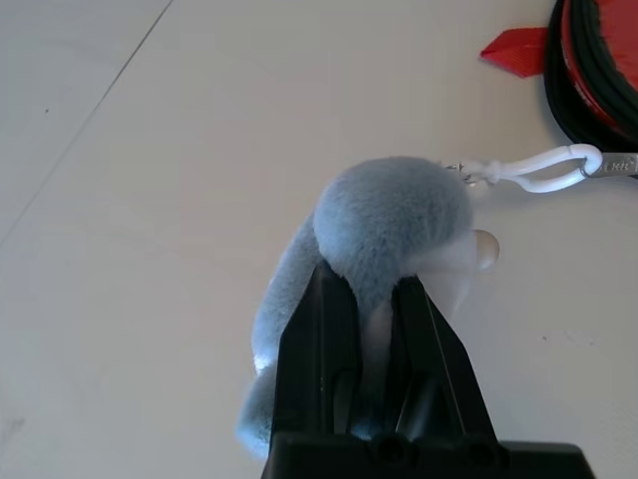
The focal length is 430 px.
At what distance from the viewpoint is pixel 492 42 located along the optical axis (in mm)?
204

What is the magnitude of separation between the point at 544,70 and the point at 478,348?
12.5 centimetres

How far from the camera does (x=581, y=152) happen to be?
0.17 meters

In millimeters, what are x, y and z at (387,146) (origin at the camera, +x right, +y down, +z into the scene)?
(34, -45, 211)

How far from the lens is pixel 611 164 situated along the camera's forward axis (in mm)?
164

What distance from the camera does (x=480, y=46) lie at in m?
0.21

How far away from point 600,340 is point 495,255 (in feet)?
0.16

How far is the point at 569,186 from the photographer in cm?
17.4

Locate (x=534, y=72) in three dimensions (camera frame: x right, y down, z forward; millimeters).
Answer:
(96, -74, 191)

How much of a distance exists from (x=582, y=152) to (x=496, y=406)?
105 mm

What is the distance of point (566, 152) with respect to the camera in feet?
0.56

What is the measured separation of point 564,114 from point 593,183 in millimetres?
33

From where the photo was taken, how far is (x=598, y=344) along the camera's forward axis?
157mm

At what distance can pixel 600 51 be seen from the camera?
0.17 metres

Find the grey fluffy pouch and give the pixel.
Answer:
[390,226]
